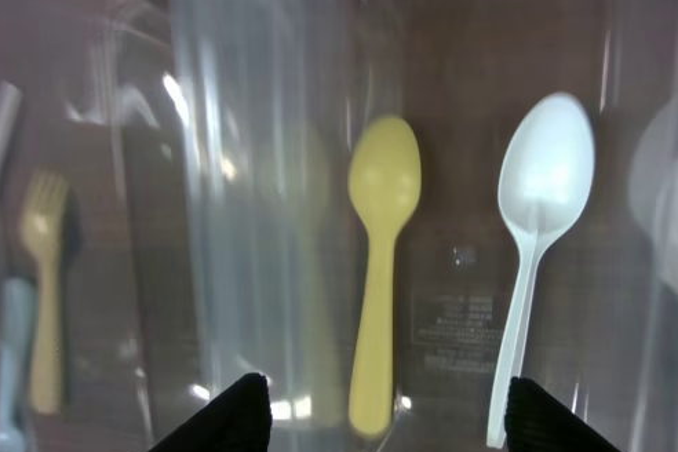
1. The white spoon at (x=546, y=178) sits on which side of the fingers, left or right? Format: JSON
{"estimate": "right"}
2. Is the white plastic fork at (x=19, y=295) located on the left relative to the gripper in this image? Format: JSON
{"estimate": true}
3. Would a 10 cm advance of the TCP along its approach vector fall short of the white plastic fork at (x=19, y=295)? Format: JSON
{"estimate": true}
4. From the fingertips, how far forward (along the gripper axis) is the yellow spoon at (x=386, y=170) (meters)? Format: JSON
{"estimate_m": 0.120}
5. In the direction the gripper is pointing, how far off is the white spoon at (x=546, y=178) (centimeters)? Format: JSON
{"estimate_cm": 10.5}
